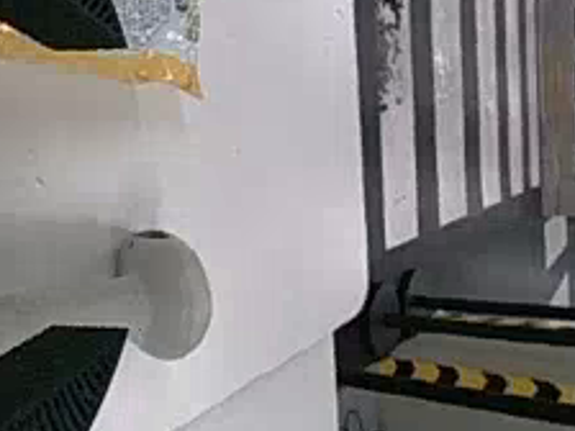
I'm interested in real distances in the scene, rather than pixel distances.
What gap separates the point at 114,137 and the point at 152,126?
0.101ft

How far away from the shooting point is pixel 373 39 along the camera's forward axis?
235.9 cm

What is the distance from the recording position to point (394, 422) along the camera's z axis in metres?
2.405

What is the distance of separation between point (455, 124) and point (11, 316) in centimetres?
332.7

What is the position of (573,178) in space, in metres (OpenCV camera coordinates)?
(3.519, -0.456, 6.617)

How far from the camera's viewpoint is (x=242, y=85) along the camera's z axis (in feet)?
1.429

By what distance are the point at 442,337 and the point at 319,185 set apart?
2.455 m

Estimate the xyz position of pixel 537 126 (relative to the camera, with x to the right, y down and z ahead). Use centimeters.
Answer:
(268.4, -94.9, 577.1)

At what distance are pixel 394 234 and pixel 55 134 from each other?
7.737 feet

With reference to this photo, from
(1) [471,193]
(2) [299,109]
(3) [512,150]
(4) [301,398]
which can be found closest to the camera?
(2) [299,109]

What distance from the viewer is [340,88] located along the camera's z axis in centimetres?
56.6

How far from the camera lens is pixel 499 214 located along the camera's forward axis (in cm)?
429.8

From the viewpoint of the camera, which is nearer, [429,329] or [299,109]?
[299,109]

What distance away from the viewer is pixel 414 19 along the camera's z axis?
275.8 centimetres

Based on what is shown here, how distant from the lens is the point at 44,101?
30.2 centimetres

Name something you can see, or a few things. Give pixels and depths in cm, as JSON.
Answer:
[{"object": "scanner", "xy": [178, 296], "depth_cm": 30.0}]

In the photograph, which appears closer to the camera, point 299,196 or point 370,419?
point 299,196

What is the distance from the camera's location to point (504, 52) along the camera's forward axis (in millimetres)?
4455
